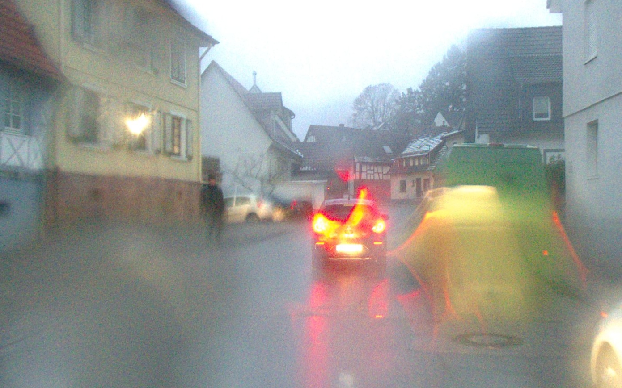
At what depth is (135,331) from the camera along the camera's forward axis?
27.8 feet

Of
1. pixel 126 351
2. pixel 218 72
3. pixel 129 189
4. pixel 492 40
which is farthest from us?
pixel 218 72

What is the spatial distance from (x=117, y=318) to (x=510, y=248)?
6.91m

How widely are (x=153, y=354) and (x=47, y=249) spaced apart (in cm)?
1370

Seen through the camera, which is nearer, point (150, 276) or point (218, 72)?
point (150, 276)

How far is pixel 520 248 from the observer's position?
41.5 ft

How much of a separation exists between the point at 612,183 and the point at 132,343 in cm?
1128

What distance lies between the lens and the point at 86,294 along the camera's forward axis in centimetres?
1098

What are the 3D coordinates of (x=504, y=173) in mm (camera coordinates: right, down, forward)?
(3467, -347, 12768)

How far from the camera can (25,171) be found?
18920 millimetres

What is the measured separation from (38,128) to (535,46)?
28.1 m

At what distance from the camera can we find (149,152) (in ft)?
84.3

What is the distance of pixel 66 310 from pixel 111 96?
1434cm

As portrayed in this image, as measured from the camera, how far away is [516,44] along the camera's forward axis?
1537 inches

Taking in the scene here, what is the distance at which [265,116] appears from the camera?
4883 centimetres

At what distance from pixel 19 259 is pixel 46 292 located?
519cm

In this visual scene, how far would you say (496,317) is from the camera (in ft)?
30.4

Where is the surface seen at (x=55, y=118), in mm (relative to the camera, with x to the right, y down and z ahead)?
(-6911, -1946, 20017)

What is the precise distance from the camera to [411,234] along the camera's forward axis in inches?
507

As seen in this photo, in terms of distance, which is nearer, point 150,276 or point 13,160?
point 150,276

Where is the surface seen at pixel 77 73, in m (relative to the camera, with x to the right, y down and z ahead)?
(-6.71, -3.32, 21.23)

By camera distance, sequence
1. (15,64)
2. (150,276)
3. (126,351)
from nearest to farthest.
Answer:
(126,351)
(150,276)
(15,64)

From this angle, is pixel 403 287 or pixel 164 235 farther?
pixel 164 235
